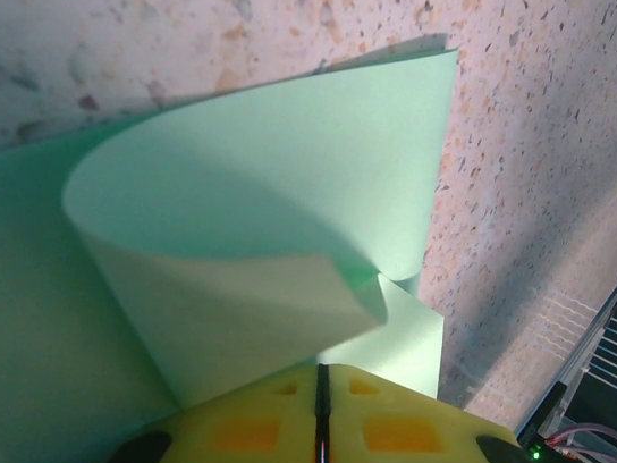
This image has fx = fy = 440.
depth of point 37,342: 2.0 in
point 44,310 depth value: 1.9 in
depth at point 180,424: 2.6 in
point 288,181 range from camera: 2.6 in
measured depth of point 495,346: 8.0 in
